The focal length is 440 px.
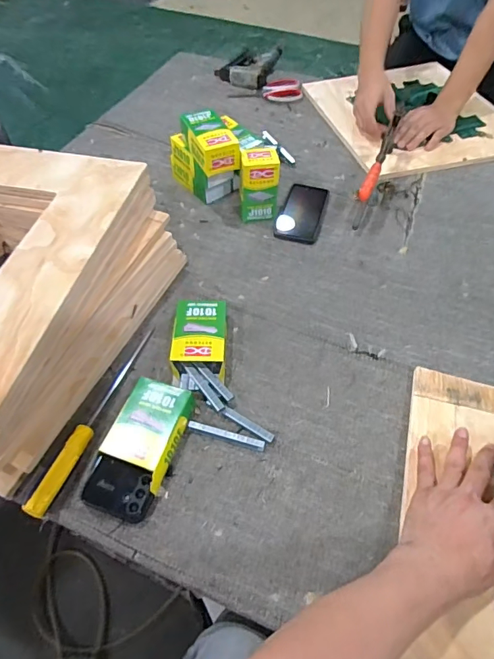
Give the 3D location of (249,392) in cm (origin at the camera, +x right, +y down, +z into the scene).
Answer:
(0.4, 8.7, 61.4)

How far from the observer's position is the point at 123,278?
24.66 inches

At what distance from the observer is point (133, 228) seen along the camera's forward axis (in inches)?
25.88

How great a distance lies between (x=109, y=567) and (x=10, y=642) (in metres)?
0.218

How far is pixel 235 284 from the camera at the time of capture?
73.5 cm

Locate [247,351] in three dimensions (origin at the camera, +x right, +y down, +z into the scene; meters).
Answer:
(0.000, 0.033, 0.656)

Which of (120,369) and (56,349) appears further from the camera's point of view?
(120,369)

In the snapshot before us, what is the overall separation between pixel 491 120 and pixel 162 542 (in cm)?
110.6

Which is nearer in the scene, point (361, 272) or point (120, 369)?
point (120, 369)

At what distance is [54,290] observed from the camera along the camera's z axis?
528mm

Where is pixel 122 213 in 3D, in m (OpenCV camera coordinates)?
(-0.178, -0.166, 0.635)

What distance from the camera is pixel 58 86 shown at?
6.868ft

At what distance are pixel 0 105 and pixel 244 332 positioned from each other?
6.200 feet

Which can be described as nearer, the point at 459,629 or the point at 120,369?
the point at 459,629

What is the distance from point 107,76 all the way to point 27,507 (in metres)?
2.296

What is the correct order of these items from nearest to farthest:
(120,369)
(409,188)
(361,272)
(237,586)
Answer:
(237,586) → (120,369) → (361,272) → (409,188)

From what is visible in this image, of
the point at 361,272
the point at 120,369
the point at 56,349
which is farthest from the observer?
the point at 361,272

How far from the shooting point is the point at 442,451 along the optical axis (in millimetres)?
541

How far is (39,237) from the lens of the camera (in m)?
0.581

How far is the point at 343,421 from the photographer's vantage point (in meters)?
0.583

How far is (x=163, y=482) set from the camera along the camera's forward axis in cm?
53.6

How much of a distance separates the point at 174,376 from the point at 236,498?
0.619ft

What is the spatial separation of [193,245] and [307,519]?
0.490 metres
